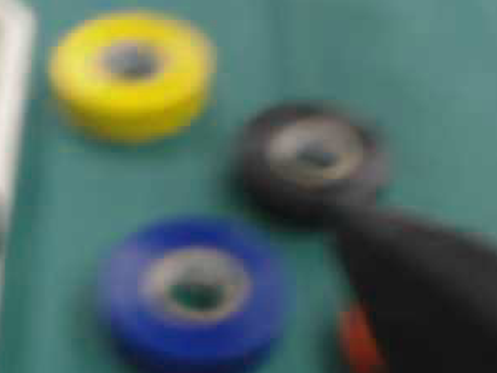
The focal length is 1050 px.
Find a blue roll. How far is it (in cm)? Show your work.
Location: (191, 290)
Endpoints: (100, 301), (284, 301)
Size in pixels = 284 - 100 = 184 px
Physical size ≈ 7.2 cm
Distance from the camera = focal length · physical size / size in pixels = 1050 · 7.2 / 184 = 41.1 cm
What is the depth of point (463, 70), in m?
0.56
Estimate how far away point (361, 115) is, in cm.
53.2
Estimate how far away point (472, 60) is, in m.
0.57
